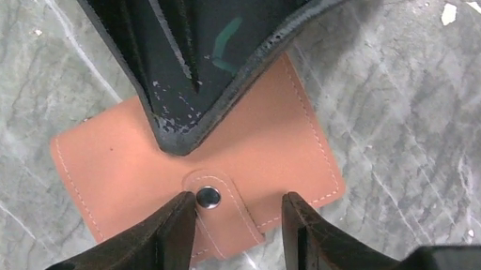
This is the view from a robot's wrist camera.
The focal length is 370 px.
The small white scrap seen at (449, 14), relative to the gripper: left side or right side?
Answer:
Right
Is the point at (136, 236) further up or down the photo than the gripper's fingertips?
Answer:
Down
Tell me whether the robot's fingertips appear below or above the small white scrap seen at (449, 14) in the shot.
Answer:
Below
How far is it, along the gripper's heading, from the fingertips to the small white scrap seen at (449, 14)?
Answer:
6.8 cm
